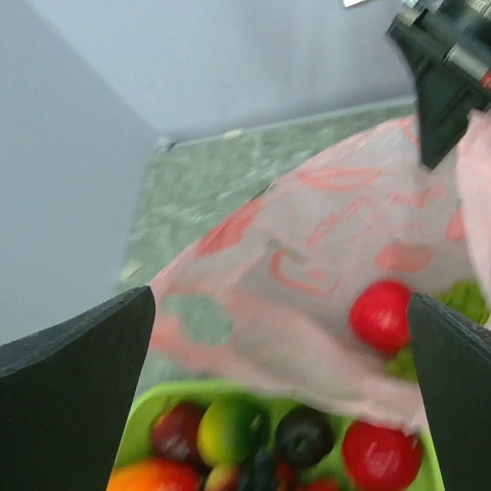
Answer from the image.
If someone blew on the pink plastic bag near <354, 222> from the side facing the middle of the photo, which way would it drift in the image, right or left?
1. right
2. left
1
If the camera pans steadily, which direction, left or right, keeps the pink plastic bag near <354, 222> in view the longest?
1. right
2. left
1
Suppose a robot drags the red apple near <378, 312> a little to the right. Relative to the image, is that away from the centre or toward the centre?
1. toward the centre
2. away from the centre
2
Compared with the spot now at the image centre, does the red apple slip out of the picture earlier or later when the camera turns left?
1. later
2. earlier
2
